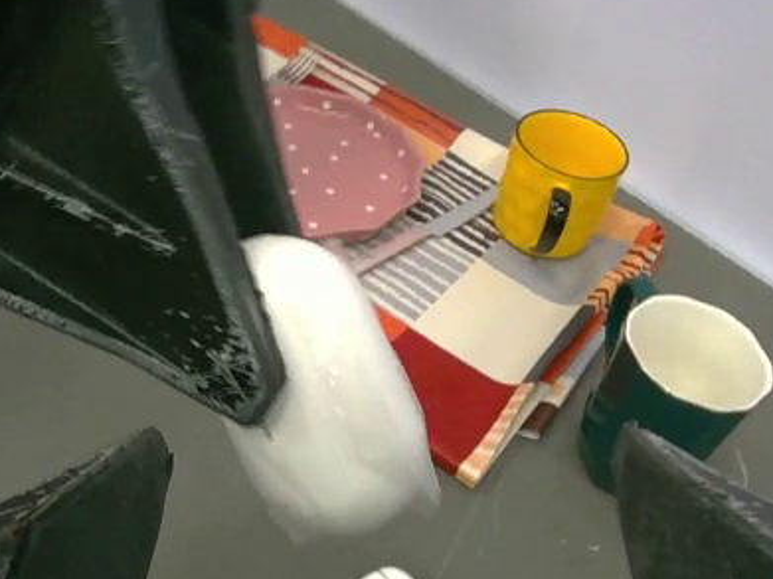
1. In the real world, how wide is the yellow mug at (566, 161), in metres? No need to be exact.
0.08 m.
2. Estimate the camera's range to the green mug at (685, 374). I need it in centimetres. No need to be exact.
46 cm.
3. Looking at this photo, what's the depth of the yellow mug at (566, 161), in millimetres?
608 mm.
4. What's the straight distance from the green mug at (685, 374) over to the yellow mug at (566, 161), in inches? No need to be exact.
9 in.
